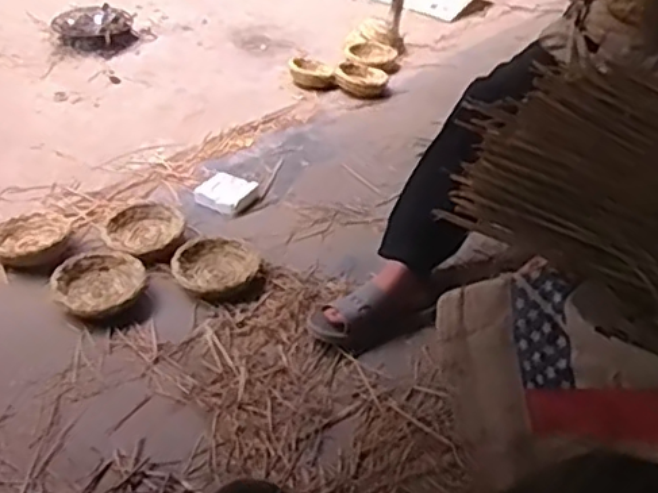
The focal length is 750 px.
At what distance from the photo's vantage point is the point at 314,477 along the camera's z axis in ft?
3.91

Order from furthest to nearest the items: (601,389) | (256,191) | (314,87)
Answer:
(314,87) > (256,191) > (601,389)

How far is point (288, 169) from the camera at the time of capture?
204.2 cm

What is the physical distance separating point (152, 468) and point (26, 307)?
515 mm

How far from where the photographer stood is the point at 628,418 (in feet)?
2.32

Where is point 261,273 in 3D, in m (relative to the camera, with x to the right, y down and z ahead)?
(-0.145, 0.058, 1.604)

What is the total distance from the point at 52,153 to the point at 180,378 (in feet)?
3.33

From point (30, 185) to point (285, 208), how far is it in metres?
0.70

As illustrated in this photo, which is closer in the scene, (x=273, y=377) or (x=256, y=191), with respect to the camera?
(x=273, y=377)

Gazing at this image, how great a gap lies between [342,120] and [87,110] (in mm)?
799

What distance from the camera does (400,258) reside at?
1.52 meters

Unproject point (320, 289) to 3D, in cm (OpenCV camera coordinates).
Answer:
(-1.8, 9.1, 159.8)

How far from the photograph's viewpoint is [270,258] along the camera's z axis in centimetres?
167.9

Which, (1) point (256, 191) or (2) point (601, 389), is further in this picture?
(1) point (256, 191)

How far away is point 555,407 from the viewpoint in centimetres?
79.2

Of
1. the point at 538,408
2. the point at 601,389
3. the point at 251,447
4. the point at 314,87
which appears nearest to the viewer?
the point at 601,389

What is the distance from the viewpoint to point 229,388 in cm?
134.4

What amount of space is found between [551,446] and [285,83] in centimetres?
191.9

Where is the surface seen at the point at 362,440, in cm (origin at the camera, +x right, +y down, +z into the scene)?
(5.5, 32.2, 124.9)

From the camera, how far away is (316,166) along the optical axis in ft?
6.76

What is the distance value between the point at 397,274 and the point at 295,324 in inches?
8.82

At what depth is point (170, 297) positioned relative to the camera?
153.9 centimetres

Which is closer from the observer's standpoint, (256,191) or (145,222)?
(145,222)
